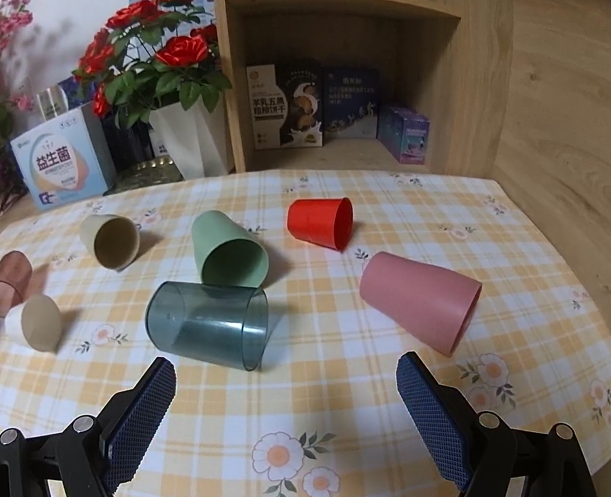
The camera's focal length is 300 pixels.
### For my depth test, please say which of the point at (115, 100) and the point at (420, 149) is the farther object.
The point at (420, 149).

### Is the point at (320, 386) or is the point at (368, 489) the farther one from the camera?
The point at (320, 386).

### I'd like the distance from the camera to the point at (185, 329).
21.3 centimeters.

